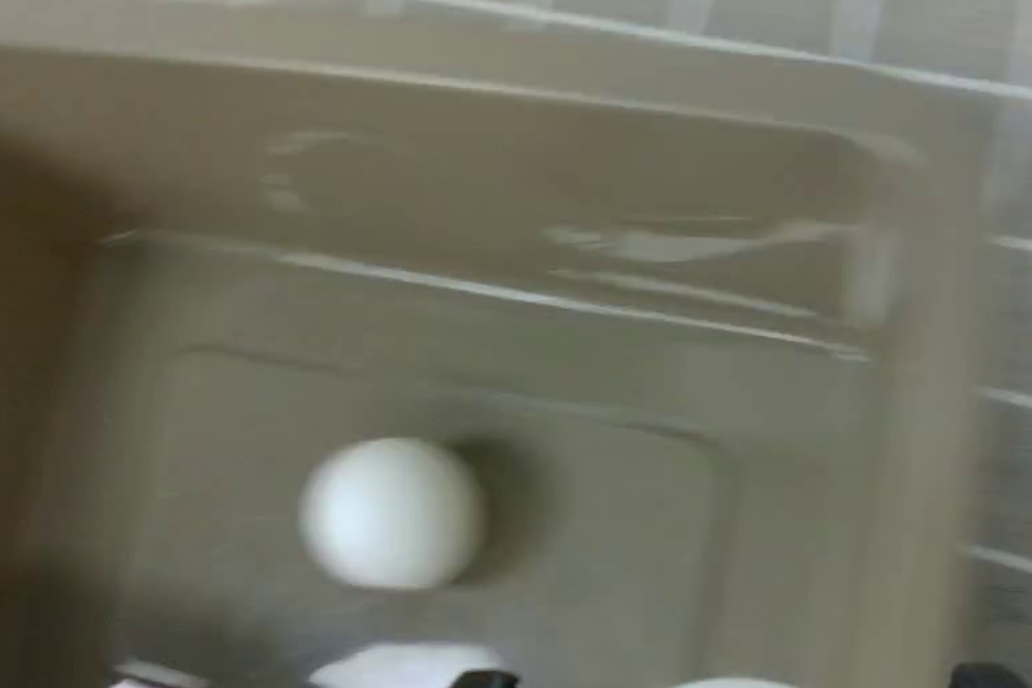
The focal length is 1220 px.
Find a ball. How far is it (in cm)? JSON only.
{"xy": [391, 507], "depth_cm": 29.5}
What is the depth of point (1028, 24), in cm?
32.1
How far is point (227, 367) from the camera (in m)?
0.361
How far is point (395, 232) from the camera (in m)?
0.337
